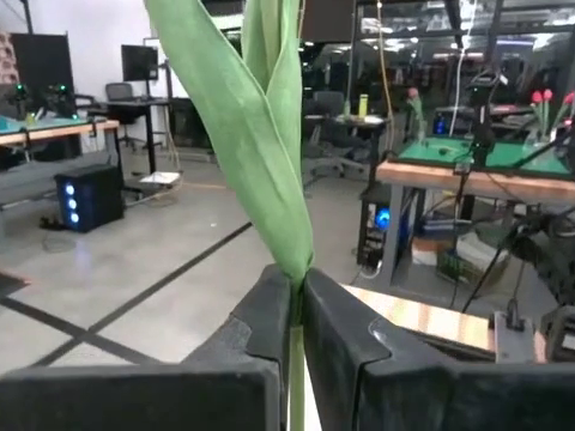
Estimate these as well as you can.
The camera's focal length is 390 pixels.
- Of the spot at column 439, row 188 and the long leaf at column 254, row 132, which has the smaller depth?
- The long leaf at column 254, row 132 is in front.
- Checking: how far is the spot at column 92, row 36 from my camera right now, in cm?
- I'd estimate 457.4 cm.
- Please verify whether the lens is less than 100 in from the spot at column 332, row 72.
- nope
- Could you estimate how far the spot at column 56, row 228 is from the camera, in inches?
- Close to 125.5 in.
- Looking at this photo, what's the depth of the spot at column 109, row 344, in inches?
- 72.9 in or so.
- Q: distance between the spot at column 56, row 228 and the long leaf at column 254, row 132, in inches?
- The distance is about 144.8 in.
